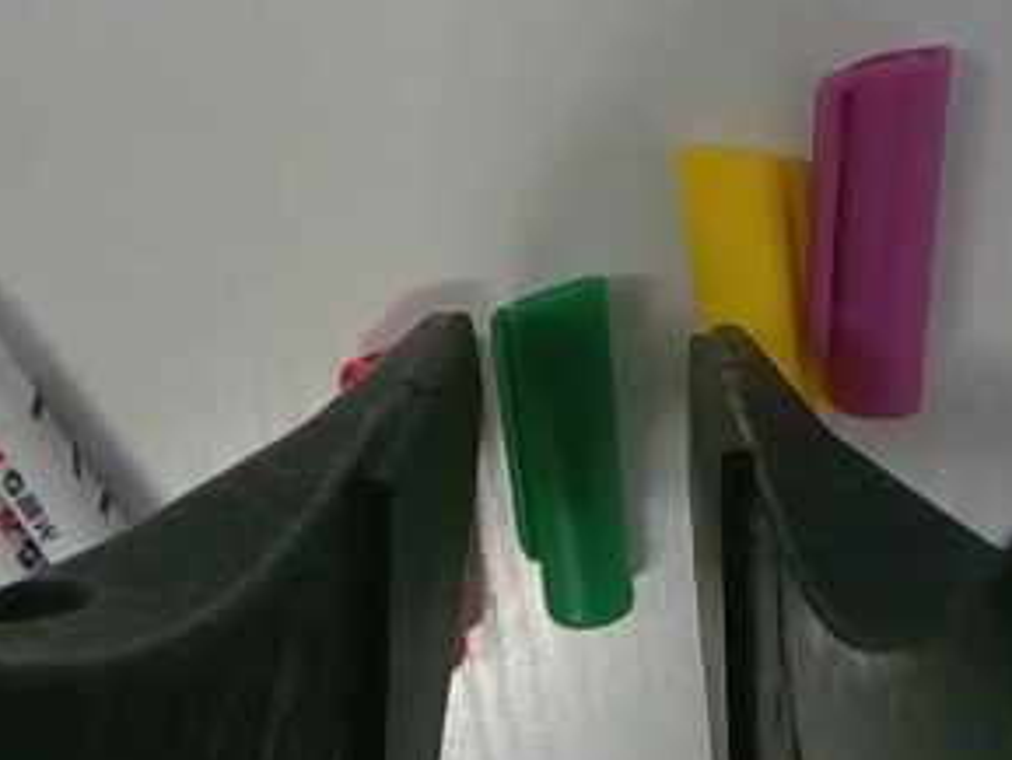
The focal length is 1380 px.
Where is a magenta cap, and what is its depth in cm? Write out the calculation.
Pixel: (877, 110)
Edge pixels: (853, 416), (887, 53)
Size in the image = sqrt((887 - 853)^2 + (416 - 53)^2) = 365 px
True size ≈ 4.2 cm
Depth = focal length * true size / size in the image = 1380 * 4.2 / 365 = 15.9 cm
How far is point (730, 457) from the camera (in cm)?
10.9
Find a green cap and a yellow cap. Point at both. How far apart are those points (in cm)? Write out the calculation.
Green cap: pixel (551, 337), depth ≈ 15.9 cm
Yellow cap: pixel (744, 197), depth ≈ 15.3 cm
Difference in the image plane ≈ 2.7 cm
Depth difference = 15.9 - 15.3 = 0.6 cm
Straight-line distance = sqrt(difference in the image plane^2 + depth difference^2) = sqrt(2.7^2 + 0.6^2) = 2.8 cm
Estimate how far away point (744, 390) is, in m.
0.119
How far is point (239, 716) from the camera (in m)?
0.056
